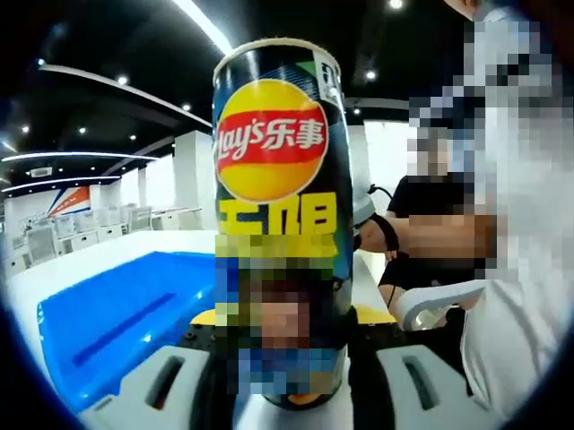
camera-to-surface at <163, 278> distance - 23 centimetres
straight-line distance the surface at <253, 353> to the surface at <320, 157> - 8 centimetres
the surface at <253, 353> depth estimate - 6 centimetres
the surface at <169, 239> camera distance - 65 centimetres
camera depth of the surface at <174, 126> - 332 centimetres
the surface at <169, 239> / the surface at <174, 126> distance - 410 centimetres
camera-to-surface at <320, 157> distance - 6 centimetres
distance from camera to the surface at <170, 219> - 251 centimetres
